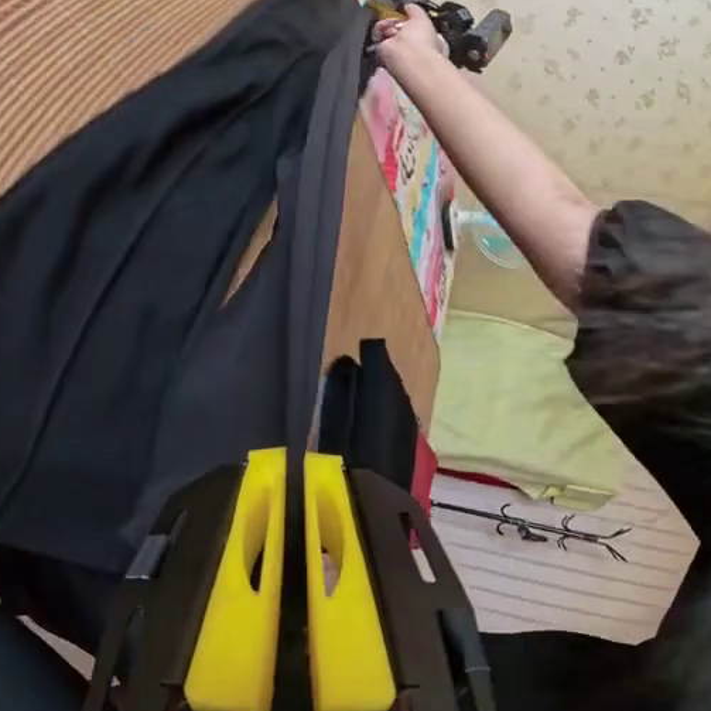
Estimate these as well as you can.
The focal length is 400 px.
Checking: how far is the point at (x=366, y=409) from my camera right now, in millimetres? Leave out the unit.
573
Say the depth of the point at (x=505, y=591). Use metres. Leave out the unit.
1.88
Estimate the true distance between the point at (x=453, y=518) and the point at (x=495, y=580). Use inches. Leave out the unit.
17
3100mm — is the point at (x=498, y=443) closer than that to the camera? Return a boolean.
True
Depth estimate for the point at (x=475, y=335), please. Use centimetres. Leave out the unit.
224
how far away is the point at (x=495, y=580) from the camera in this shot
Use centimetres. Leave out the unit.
193
